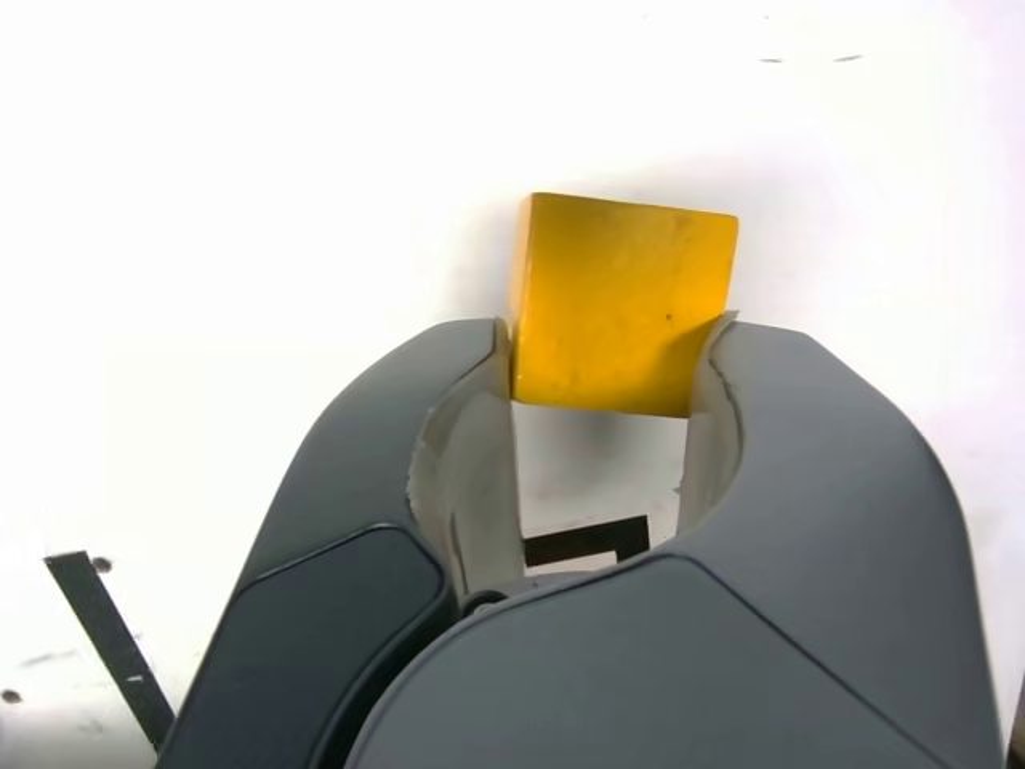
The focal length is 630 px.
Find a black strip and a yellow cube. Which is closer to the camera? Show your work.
Black strip: at (72, 569), depth ≈ 29.5 cm
Yellow cube: at (638, 335), depth ≈ 11.9 cm
Compare the depths: 11.9 < 29.5
Closer: yellow cube
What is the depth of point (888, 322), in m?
0.28
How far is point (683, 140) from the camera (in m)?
0.25
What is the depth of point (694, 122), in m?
0.24
